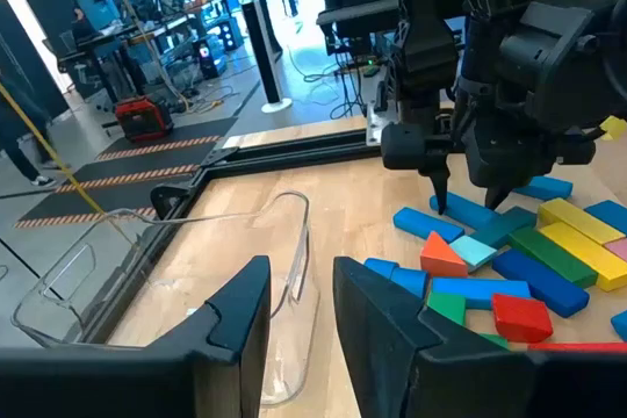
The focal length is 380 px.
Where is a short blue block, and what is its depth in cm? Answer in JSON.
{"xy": [411, 220], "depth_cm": 41.8}
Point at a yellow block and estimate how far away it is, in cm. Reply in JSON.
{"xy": [618, 273], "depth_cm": 29.5}
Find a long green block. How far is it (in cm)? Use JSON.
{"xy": [527, 239], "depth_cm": 35.0}
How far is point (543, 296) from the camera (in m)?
0.302
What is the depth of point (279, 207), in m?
0.545
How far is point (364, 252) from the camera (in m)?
0.418
